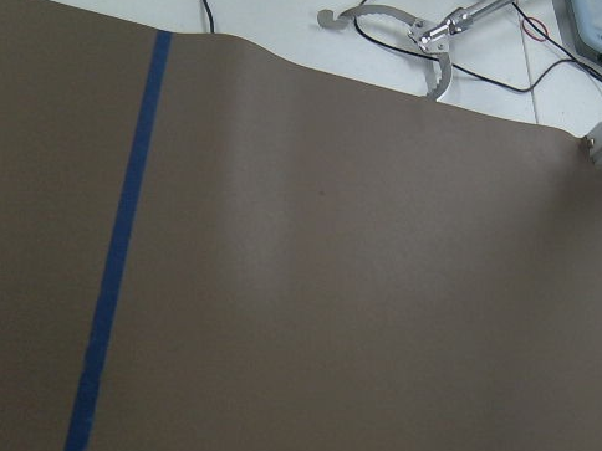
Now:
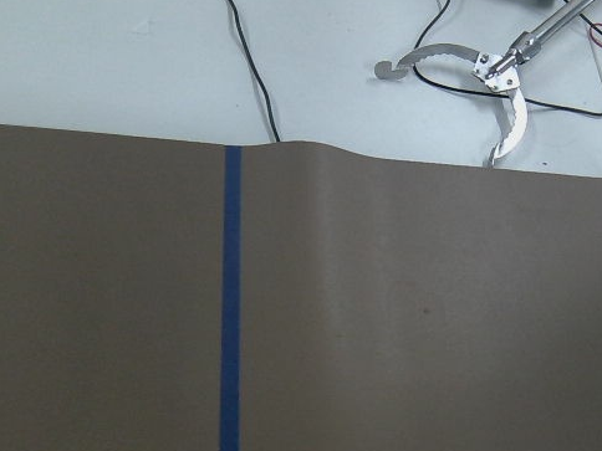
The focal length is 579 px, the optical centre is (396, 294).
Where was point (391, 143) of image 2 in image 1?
hidden
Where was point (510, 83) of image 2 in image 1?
[441, 48]
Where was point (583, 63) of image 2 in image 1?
[512, 47]
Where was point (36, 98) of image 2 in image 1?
out of view
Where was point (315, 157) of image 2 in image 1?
[239, 52]
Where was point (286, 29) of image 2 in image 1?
out of view
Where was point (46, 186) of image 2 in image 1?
out of view
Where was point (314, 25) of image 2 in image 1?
out of view
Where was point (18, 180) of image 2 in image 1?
out of view
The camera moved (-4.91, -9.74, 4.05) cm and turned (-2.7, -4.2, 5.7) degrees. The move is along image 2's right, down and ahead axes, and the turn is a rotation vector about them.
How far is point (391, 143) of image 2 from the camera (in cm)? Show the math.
Match in image 1: hidden, so can't triangulate
Depth by eye ≈ 54.6 cm
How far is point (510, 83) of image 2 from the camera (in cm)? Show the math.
Match in image 1: (441, 48)
Lens distortion: small
With the camera's turn undone = (441, 48) rotated by (2.7, 4.2, -5.7) degrees = (459, 8)
Parallax in y = 8 − 83 = -75 px
Pixels from centre = 8 − 294 = -286 px
Depth = (focal length × move down − pixels from centre × move ahead) / parallax = (579 × (-9.74) − (-286) × 4.05) / (-75) = (-5639.46 − (-1158.3)) / (-75) = -4481.16 / (-75) = 59.7 cm
